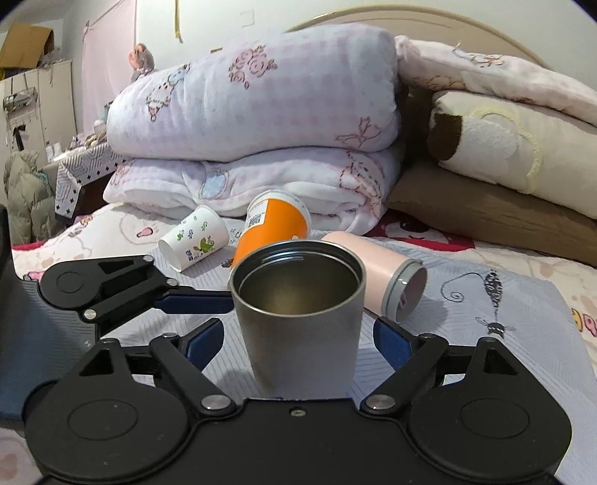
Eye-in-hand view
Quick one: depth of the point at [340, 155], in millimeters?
386 mm.
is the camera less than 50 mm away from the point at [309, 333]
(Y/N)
N.
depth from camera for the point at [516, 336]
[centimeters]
20.6 cm.
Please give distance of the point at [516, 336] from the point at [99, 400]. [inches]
12.3 in.
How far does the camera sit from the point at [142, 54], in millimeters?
914 mm.
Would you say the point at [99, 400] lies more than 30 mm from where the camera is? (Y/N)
Y.
